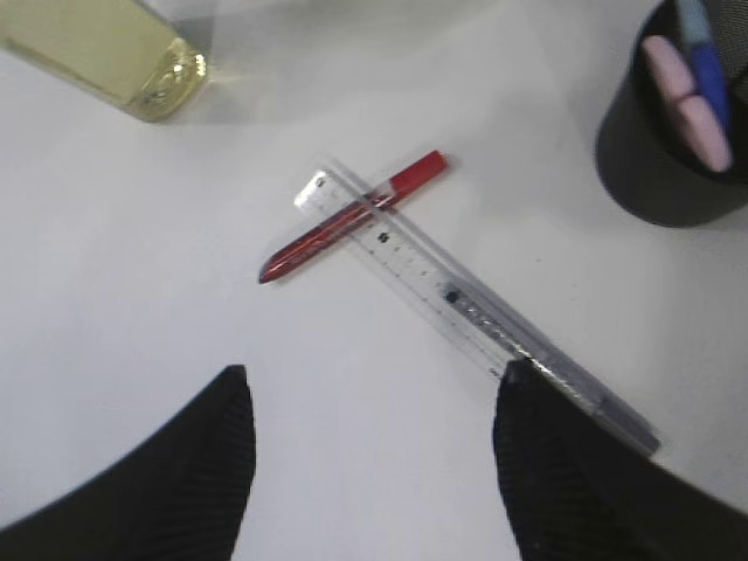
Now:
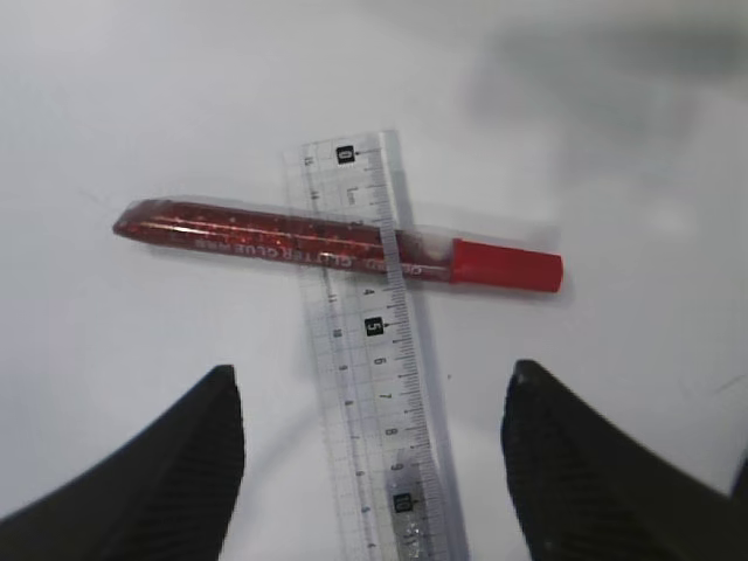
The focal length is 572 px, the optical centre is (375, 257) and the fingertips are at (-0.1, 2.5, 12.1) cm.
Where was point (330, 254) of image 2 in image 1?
[345, 225]
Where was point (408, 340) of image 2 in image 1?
[401, 231]
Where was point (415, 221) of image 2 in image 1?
[369, 185]
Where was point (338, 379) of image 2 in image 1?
[386, 269]
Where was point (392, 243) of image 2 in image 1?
[365, 201]
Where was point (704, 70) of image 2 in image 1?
out of view
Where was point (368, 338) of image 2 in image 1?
[385, 244]
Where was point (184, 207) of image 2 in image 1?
[278, 253]
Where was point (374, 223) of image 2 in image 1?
[353, 199]
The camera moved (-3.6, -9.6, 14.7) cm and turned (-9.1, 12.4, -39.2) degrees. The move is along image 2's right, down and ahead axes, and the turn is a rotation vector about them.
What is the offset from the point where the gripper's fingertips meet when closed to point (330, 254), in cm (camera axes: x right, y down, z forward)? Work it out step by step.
Same point in image 1: (345, 225)
Lens distortion: small
Without the rotation = (345, 225) rotated by (9.1, -12.4, 39.2) degrees = (285, 82)
Shift in y = 82 - 254 = -172 px
Pixels from centre = 82 - 257 = -175 px
Depth = (focal length * move down - pixels from centre * move ahead) / shift = (572 * (-9.6) - (-175) * 14.7) / (-172) = (-5491.2 - (-2572.5)) / (-172) = -2918.7 / (-172) = 17.0 cm
Right of the camera = (x - centre x) * depth / focal length = (330 - 375) * 17.0 / 572 = -1.3 cm
Down from the camera = (y - centre y) * depth / focal length = (254 - 257) * 17.0 / 572 = -0.1 cm
From the fingertips = (right, down, depth) - fingertips = (-1.3, -0.1, 17.0) - (-0.1, 2.5, 12.1) = (-1.2, -2.6, 4.9) cm
Would closing now pinch that exact spot? no
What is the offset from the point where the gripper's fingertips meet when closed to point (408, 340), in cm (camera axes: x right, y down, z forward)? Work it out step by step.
Same point in image 1: (401, 231)
Lens distortion: small
Without the rotation = (401, 231) rotated by (9.1, -12.4, 39.2) degrees = (327, 126)
Shift in y = 126 - 340 = -214 px
Pixels from centre = 126 - 257 = -131 px
Depth = (focal length * move down - pixels from centre * move ahead) / shift = (572 * (-9.6) - (-131) * 14.7) / (-214) = (-5491.2 - (-1925.7)) / (-214) = -3565.5 / (-214) = 16.7 cm
Right of the camera = (x - centre x) * depth / focal length = (408 - 375) * 16.7 / 572 = 1.0 cm
Down from the camera = (y - centre y) * depth / focal length = (340 - 257) * 16.7 / 572 = 2.4 cm
From the fingertips = (right, down, depth) - fingertips = (1.0, 2.4, 16.7) - (-0.1, 2.5, 12.1) = (1.1, -0.1, 4.6) cm
Would closing now pinch that exact spot? no
